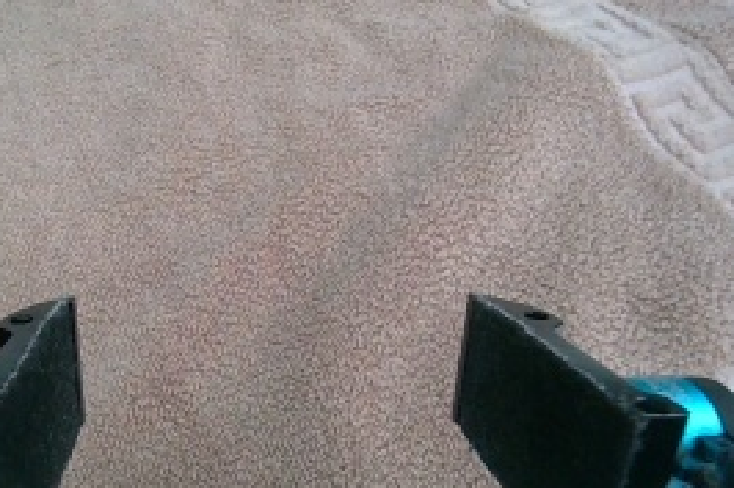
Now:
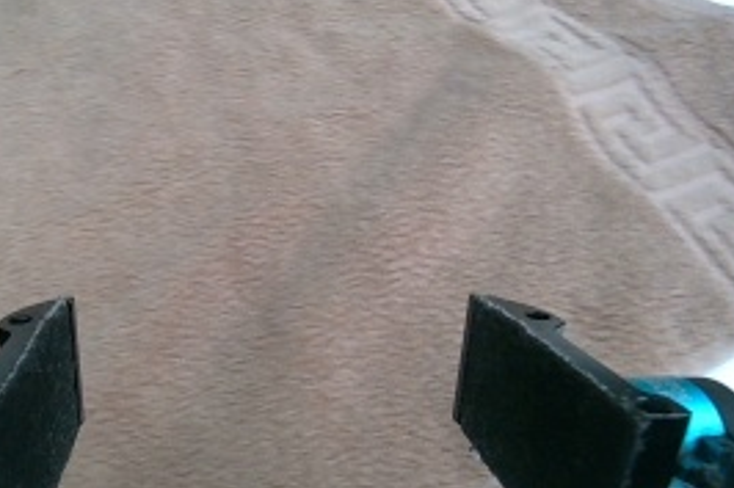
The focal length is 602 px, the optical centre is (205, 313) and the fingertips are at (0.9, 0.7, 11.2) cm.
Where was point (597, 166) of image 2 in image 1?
[650, 155]
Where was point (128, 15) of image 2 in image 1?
[166, 6]
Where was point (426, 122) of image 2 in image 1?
[472, 111]
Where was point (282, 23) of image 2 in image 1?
[322, 14]
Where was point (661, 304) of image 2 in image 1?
[723, 295]
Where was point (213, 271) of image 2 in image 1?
[257, 258]
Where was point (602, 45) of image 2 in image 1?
[653, 34]
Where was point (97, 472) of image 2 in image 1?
[142, 459]
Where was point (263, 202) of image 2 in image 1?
[307, 190]
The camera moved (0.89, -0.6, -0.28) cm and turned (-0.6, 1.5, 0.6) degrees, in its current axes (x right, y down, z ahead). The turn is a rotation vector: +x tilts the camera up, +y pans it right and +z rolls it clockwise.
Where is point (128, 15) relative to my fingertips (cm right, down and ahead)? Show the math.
In image 1: (166, 6)
Lens distortion: small
Without the rotation = (166, 6) rotated by (0.6, -1.5, -0.6) degrees = (147, -2)
Parallax in x = 147 - 128 = 19 px
Pixels from centre = 147 - 205 = -58 px
Depth = (focal length * move right - pixels from centre * move ahead) / parallax = (602 * 0.89 - (-58) * (-0.28)) / 19 = (535.78 - 16.24) / 19 = 519.54 / 19 = 27.3 cm
Right of the camera ~ -3.6 cm
Down from the camera ~ -13.7 cm
From the fingertips = (right, down, depth) - fingertips = (-3.6, -13.7, 27.3) - (0.9, 0.7, 11.2) = (-4.5, -14.4, 16.1) cm
Between the fingers? no
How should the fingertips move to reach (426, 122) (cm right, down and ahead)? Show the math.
In image 1: (472, 111)
Lens distortion: small
Without the rotation = (472, 111) rotated by (0.6, -1.5, -0.6) degrees = (452, 104)
Parallax in x = 452 - 426 = 26 px
Pixels from centre = 452 - 205 = 247 px
Depth = (focal length * move right - pixels from centre * move ahead) / parallax = (602 * 0.89 - 247 * (-0.28)) / 26 = (535.78 - (-69.16)) / 26 = 604.94 / 26 = 23.3 cm
Right of the camera = (x - centre x) * depth / focal length = (426 - 205) * 23.3 / 602 = 8.6 cm
Down from the camera = (y - centre y) * depth / focal length = (122 - 313) * 23.3 / 602 = -7.4 cm
From the fingertips = (right, down, depth) - fingertips = (8.6, -7.4, 23.3) - (0.9, 0.7, 11.2) = (7.7, -8.1, 12.1) cm
Between the fingers? no
